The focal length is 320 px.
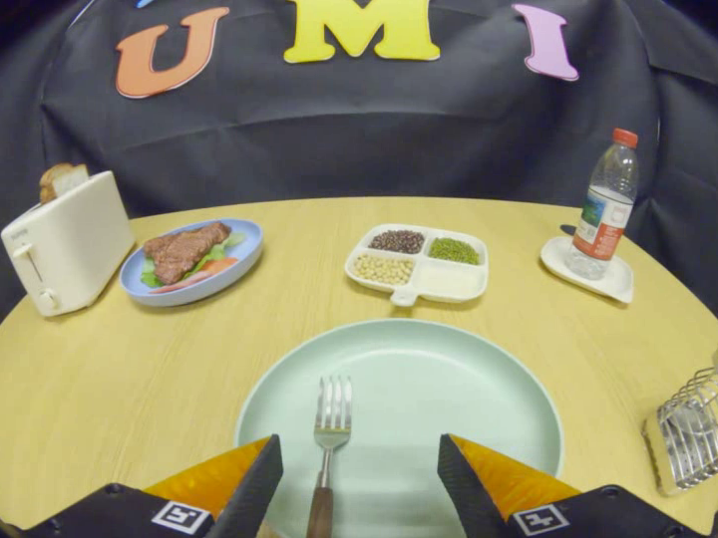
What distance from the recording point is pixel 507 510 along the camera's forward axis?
6.1cm

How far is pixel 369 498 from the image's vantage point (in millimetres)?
141

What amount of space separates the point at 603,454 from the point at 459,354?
159 millimetres

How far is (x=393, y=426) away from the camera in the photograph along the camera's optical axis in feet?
0.63

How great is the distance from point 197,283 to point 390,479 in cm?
28.6

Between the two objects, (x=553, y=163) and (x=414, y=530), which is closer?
(x=414, y=530)

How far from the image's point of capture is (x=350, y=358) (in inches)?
9.59

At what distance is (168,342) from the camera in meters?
0.28

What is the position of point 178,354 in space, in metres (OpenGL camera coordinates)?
(-0.176, -0.088, -0.263)

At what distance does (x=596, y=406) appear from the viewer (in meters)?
0.19

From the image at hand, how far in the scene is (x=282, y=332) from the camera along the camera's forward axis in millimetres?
292

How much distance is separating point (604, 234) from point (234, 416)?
1.503ft

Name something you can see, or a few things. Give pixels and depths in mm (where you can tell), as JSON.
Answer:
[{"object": "pale green plate", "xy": [464, 404], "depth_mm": 203}, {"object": "round wooden table", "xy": [105, 404]}, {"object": "water bottle", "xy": [606, 202]}, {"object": "fork", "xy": [323, 494], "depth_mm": 127}, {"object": "white toaster", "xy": [64, 243]}, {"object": "wire cutlery holder", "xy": [709, 424]}]

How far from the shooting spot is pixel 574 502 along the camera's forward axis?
51mm

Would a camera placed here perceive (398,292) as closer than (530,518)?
No

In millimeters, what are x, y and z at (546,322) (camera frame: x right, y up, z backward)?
(195, -59, -289)

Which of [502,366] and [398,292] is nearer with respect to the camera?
[502,366]

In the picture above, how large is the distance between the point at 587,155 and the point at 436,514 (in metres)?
1.01
